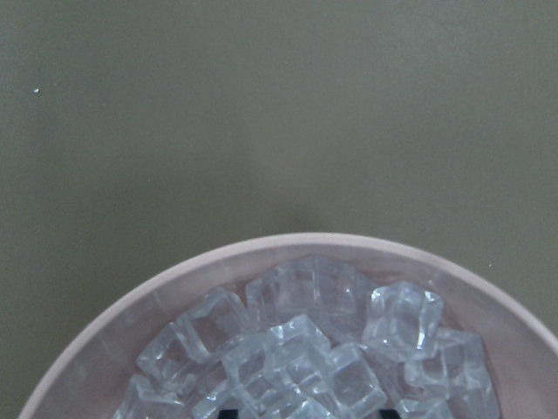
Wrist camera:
Range to the spot at (492,33)?
(A) 490 mm
(B) 232 mm
(C) 52 mm
(D) 110 mm
-> B
For this image, determine the depth of the spot at (261,169).
(A) 119 mm
(B) 63 mm
(C) 225 mm
-> C
I'd like the distance from the camera to the spot at (146,365).
(A) 252 mm
(B) 179 mm
(C) 90 mm
(D) 127 mm
-> B
Using depth, how far is the spot at (303,223) from the spot at (392,92)?
(A) 46 mm
(B) 24 mm
(C) 89 mm
(D) 172 mm
-> C
In this picture, how far from the camera is the spot at (51,386)?
(A) 77 mm
(B) 137 mm
-> B
